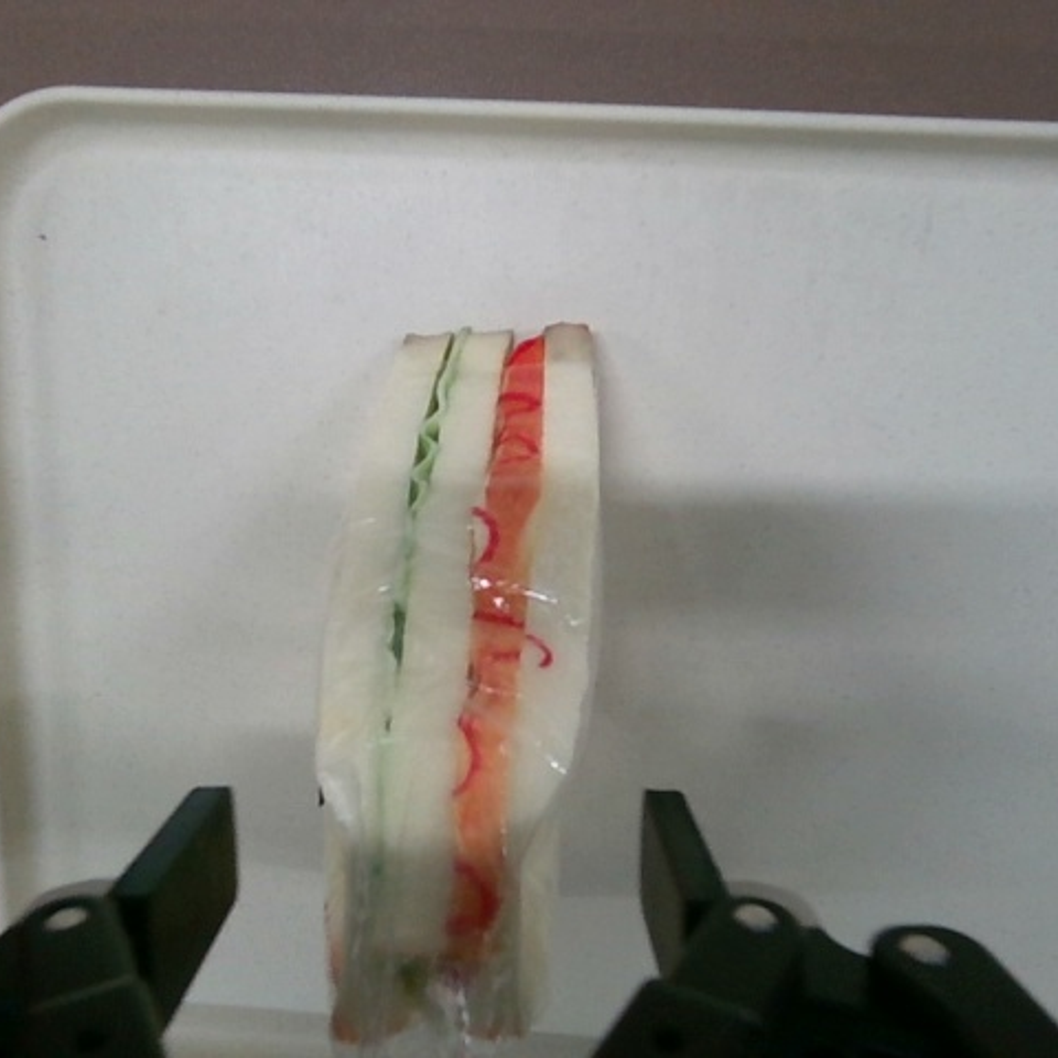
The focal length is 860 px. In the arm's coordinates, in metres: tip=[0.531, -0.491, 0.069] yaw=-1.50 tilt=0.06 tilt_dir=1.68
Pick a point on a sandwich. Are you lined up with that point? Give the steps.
Sandwich: at (468, 684)
Going straight down, the gripper lands at: (443, 814)
Gap right in the image ≈ 0.007 m
Gap up in the image ≈ 0.031 m
Image right, in the arm's axes = (cos(yaw), sin(yaw)) = (cos(-1.50), sin(-1.50)) = (0.071, -0.997)
Image up, in the arm's axes = (-sin(yaw), cos(yaw)) = (0.997, 0.071)
Move = gap right · image right + gap up · image up = 0.007 · (0.071, -0.997) + 0.031 · (0.997, 0.071) = (0.031, -0.005) m
Target = tip + move = (0.531, -0.491) + (0.031, -0.005) = (0.562, -0.496) m
Distance to move = √(0.031² + (-0.005)²) = 0.031 m
Lined up (within 0.02 m)? 0.031 ≥ 0.02, so no
